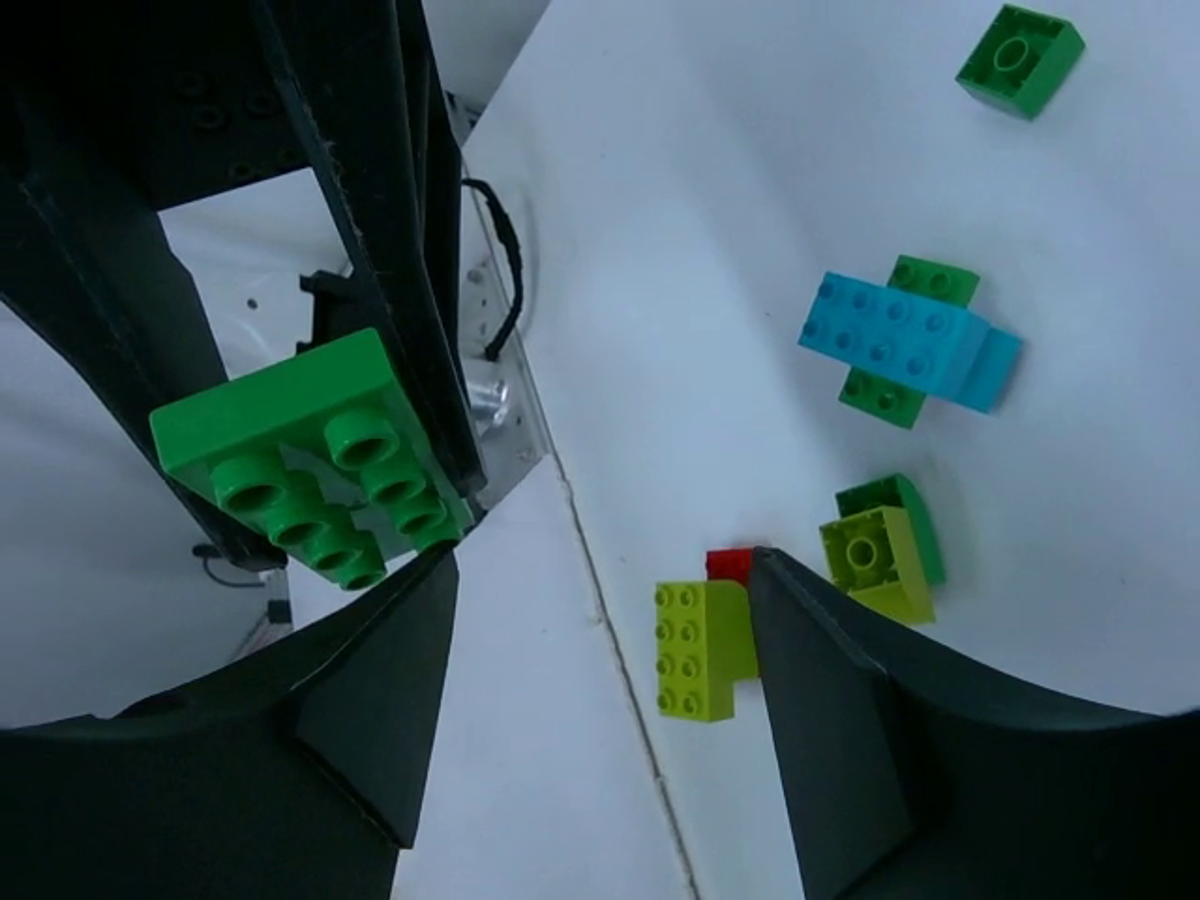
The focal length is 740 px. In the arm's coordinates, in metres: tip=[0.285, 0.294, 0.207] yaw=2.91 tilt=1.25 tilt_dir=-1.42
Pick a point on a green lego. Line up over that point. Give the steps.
Green lego: pixel (310, 449)
Spot straight below the gripper: (599, 566)
Gap right in the picture ≈ 0.011 m, after correcting for the viewing angle (in raw pixels, the point is left of the landing spot)
Gap up in the picture ≈ 0.012 m
Picture right, in the arm's axes = (cos(yaw), sin(yaw)) = (cos(2.91), sin(2.91)) = (-0.973, 0.230)
Picture up, in the arm's axes = (-sin(yaw), cos(yaw)) = (-0.230, -0.973)
Move = gap right · picture right + gap up · picture up = 0.011 · (-0.973, 0.230) + 0.012 · (-0.230, -0.973) = (-0.013, -0.009) m
Target = tip + move = (0.285, 0.294) + (-0.013, -0.009) = (0.272, 0.285) m
Length of the move = √((-0.013)² + (-0.009)²) = 0.016 m
Lined up to begin with (within 0.02 m)? 0.016 < 0.02, so yes
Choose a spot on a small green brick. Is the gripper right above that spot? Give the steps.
Small green brick: pixel (702, 629)
Spot straight below the gripper: (599, 566)
Gap right in the picture ≈ -0.116 m, after correcting for the viewing angle (in raw pixels, the point is right of the landing spot)
Gap up in the picture ≈ -0.014 m
Picture right, in the arm's axes = (cos(yaw), sin(yaw)) = (cos(2.91), sin(2.91)) = (-0.973, 0.230)
Picture up, in the arm's axes = (-sin(yaw), cos(yaw)) = (-0.230, -0.973)
Move = gap right · picture right + gap up · picture up = -0.116 · (-0.973, 0.230) + (-0.014) · (-0.230, -0.973) = (0.116, -0.013) m
Target = tip + move = (0.285, 0.294) + (0.116, -0.013) = (0.401, 0.281) m
Length of the move = √(0.116² + (-0.013)²) = 0.117 m
Lined up (within 0.02 m)? 0.117 ≥ 0.02, so no
